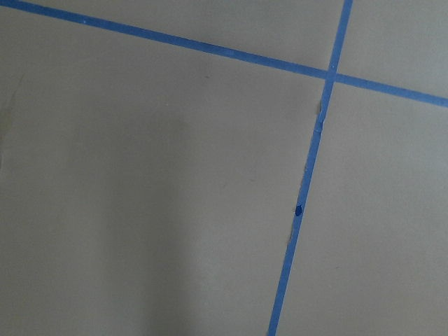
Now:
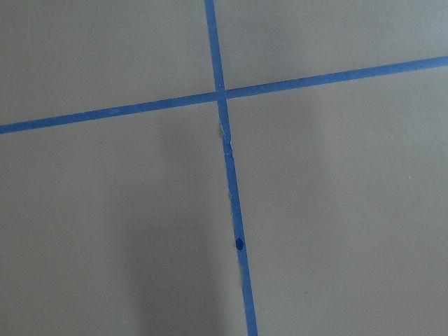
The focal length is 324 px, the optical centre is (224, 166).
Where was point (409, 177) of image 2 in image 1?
out of view
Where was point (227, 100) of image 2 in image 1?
[335, 83]
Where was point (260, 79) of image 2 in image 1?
[370, 75]
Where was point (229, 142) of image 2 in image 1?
[322, 121]
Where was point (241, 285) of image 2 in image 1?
[287, 245]
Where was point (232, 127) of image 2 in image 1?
[330, 108]
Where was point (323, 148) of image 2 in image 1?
[398, 156]
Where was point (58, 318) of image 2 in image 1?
[117, 220]
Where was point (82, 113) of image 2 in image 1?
[197, 42]
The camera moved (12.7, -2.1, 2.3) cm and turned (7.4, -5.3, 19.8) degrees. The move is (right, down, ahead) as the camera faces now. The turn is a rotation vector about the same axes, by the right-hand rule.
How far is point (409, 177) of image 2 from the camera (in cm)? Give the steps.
Match in image 1: out of view, so can't triangulate
Depth ≈ 33.6 cm
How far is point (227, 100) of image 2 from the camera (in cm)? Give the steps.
Match in image 1: (335, 83)
Lens distortion: small
Without the rotation = (335, 83) rotated by (-7.4, 5.3, -19.8) degrees = (337, 86)
Parallax in x = 337 − 227 = 110 px
Pixels from centre = 337 − 224 = 113 px
Depth = (focal length × move right − pixels from centre × move ahead) / parallax = (324 × 12.7 − 113 × 2.3) / 110 = (4114.8 − 259.9) / 110 = 3854.9 / 110 = 35.0 cm
